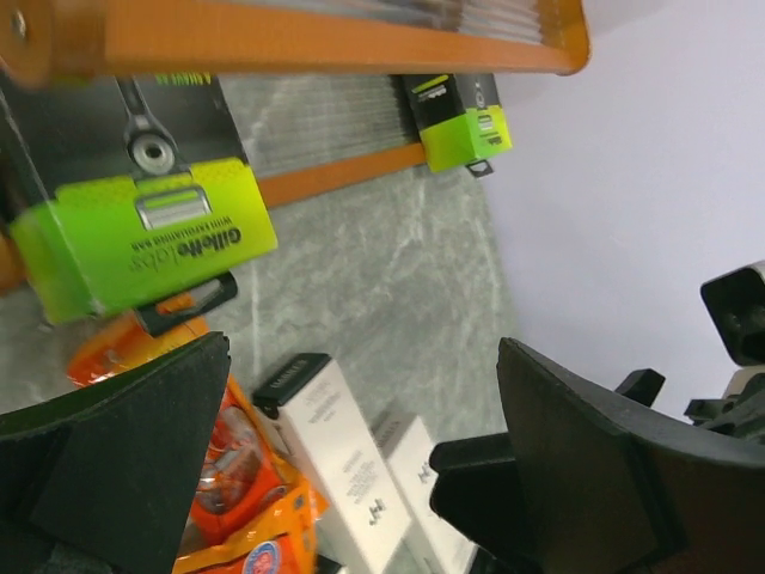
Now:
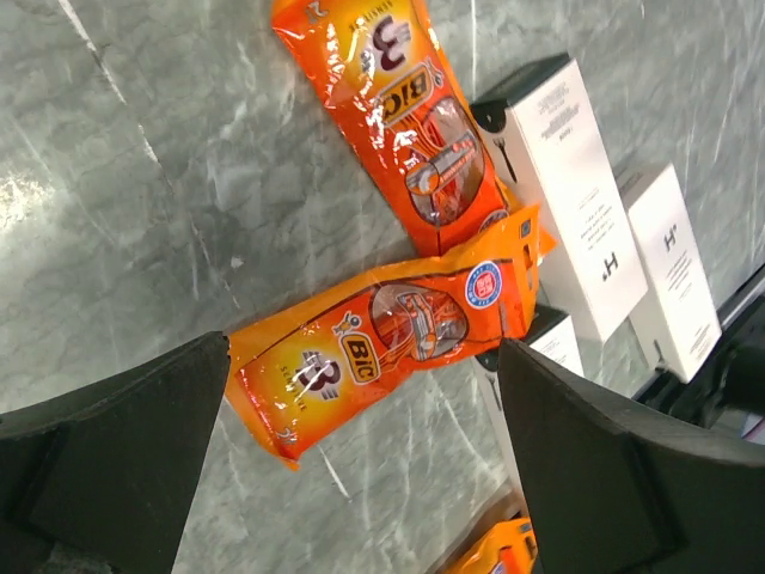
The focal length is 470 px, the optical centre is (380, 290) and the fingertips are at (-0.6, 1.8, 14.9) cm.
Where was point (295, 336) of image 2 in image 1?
out of view
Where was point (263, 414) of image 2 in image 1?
out of view
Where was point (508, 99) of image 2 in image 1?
[280, 399]
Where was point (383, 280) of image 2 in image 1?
out of view
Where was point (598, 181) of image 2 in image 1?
[359, 445]
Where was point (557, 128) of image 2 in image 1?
[322, 413]
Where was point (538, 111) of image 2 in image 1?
[305, 404]
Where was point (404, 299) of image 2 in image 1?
out of view
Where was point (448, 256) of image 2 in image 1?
[229, 543]
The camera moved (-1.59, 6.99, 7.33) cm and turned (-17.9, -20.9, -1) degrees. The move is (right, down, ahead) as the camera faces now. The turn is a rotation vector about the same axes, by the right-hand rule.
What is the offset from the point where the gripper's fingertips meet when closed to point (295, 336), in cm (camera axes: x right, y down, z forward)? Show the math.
In image 1: out of view, so can't triangulate
Estimated depth: about 21.5 cm
Right of the camera = (x - centre x) * depth / focal length = (295 - 380) * 21.5 / 470 = -3.9 cm
Down from the camera = (y - centre y) * depth / focal length = (336 - 290) * 21.5 / 470 = 2.1 cm
Offset = (right, down, depth) - fingertips = (-3.9, 2.1, 21.5) - (-0.6, 1.8, 14.9) = (-3.3, 0.3, 6.6) cm
Between the fingers? no
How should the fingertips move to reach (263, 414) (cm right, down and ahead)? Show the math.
In image 1: out of view, so can't triangulate
Estimated depth: about 21.2 cm
Right of the camera = (x - centre x) * depth / focal length = (263 - 380) * 21.2 / 470 = -5.3 cm
Down from the camera = (y - centre y) * depth / focal length = (414 - 290) * 21.2 / 470 = 5.6 cm
Offset = (right, down, depth) - fingertips = (-5.3, 5.6, 21.2) - (-0.6, 1.8, 14.9) = (-4.7, 3.8, 6.3) cm
Between the fingers? no
